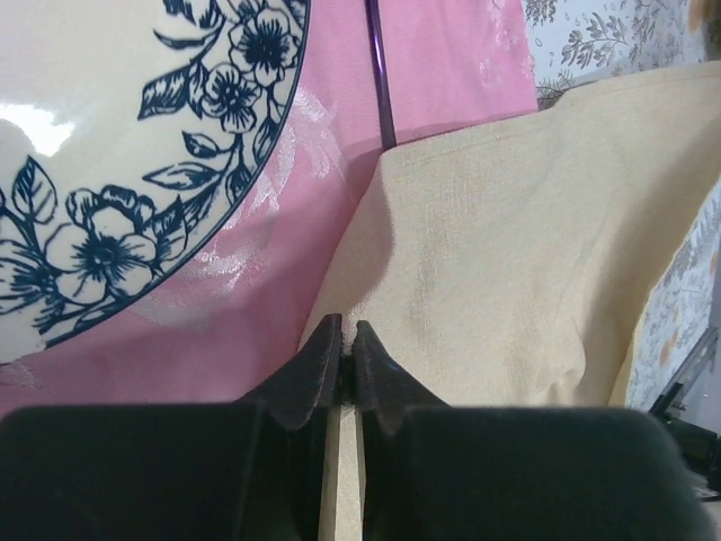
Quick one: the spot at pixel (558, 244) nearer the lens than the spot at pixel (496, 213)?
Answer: no
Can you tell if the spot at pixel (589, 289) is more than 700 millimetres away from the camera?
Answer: no
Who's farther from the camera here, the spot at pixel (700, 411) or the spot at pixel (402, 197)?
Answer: the spot at pixel (700, 411)
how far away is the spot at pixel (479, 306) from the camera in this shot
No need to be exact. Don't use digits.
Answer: two hundred seventy-one millimetres
